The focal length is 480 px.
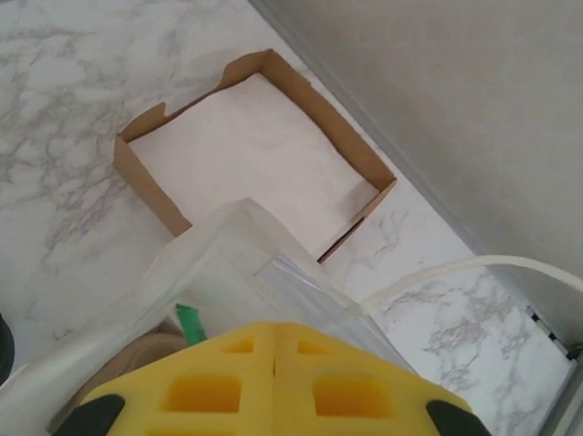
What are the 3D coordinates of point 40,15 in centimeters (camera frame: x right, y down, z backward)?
(-27.1, -22.0, -48.9)

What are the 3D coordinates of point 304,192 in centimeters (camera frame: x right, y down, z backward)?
(1.3, -2.7, -49.6)

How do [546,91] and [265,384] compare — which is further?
[546,91]

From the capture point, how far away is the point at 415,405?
0.212 ft

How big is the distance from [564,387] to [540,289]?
0.117m

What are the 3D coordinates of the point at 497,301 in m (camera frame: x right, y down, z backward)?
(0.239, 0.096, -0.561)

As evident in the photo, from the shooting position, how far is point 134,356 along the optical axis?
346 mm

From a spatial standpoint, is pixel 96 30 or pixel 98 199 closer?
pixel 98 199

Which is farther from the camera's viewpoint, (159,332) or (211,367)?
(159,332)

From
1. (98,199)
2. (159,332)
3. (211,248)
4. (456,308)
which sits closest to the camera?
(211,248)

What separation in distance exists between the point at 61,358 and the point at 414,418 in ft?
0.403

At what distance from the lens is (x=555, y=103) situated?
0.492 meters

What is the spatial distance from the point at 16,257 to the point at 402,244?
0.388m

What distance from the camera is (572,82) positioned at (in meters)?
0.471

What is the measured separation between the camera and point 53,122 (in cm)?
44.8

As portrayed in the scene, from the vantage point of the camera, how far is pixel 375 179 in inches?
20.61

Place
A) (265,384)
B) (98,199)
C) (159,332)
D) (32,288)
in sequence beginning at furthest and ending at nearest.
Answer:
(98,199) > (32,288) > (159,332) > (265,384)

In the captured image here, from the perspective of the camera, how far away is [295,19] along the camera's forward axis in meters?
0.672

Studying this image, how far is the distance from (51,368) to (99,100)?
0.393 metres

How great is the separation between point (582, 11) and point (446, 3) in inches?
5.26

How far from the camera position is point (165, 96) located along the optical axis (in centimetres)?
50.6

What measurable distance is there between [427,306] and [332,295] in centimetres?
36.4

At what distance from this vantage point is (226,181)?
0.465 meters
